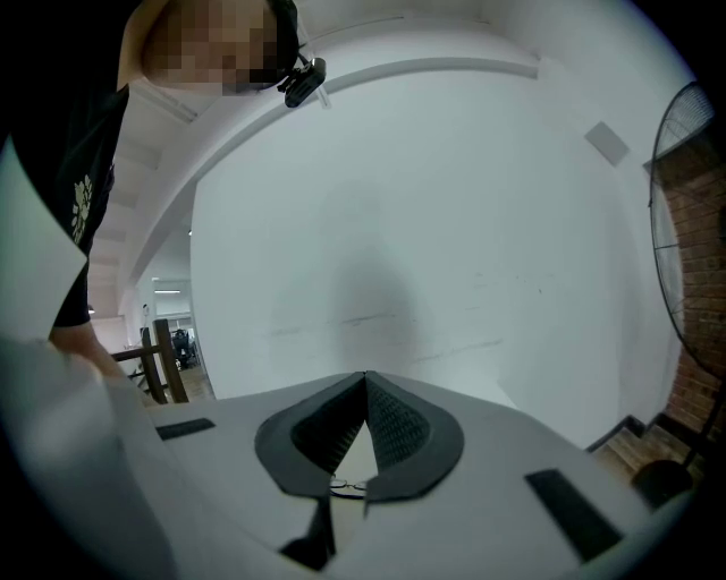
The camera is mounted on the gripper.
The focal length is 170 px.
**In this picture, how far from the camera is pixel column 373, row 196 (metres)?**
0.513 metres

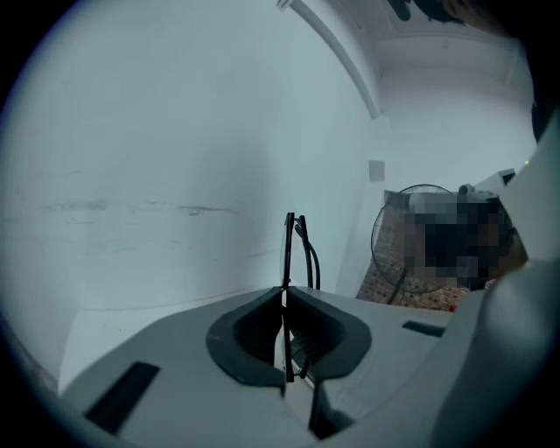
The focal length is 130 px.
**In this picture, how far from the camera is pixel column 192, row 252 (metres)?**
0.317 metres

